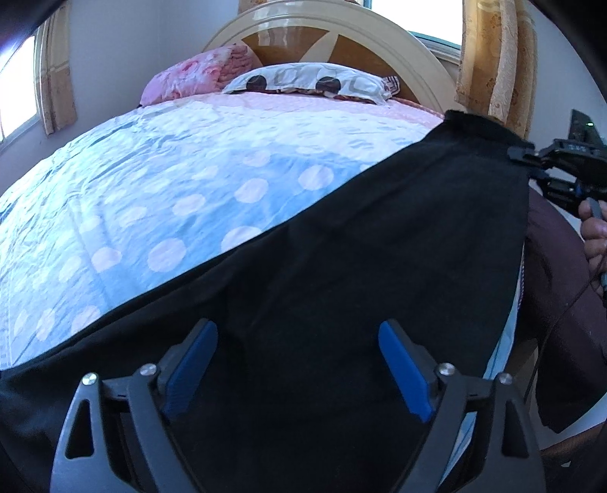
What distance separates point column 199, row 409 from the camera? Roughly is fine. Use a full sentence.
From the look of it, point column 199, row 409 is 8 cm from the camera.
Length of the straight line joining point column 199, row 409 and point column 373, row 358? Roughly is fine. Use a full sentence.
The distance of point column 199, row 409 from point column 373, row 358 is about 9 cm.
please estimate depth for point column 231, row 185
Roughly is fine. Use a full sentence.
In this image, the depth of point column 231, row 185 is roughly 20 cm.
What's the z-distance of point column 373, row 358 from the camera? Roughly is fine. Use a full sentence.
Point column 373, row 358 is at a depth of 10 cm.
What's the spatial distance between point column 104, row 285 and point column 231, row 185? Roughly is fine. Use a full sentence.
The estimated distance from point column 231, row 185 to point column 104, row 285 is 14 cm.
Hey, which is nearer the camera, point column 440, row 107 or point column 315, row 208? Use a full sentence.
Depth-wise, of point column 440, row 107 and point column 315, row 208, the nearer is point column 315, row 208.
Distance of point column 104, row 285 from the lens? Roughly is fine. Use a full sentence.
The estimated depth of point column 104, row 285 from the camera is 12 cm.
